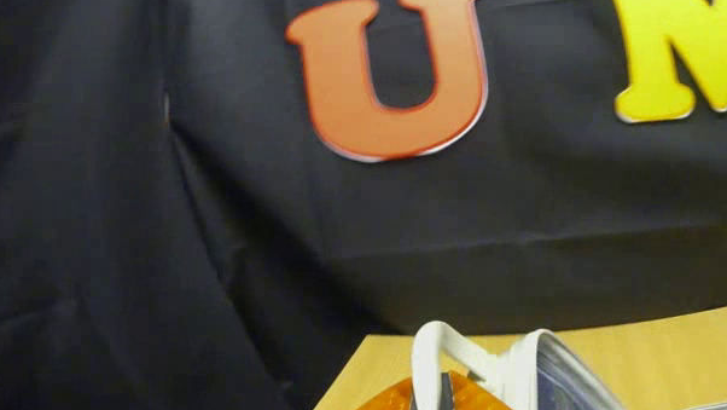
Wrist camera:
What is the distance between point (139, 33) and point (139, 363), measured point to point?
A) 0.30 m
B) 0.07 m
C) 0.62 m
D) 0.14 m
C
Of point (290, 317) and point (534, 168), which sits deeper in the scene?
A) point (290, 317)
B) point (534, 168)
A
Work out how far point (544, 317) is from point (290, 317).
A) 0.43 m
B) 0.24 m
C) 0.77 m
A
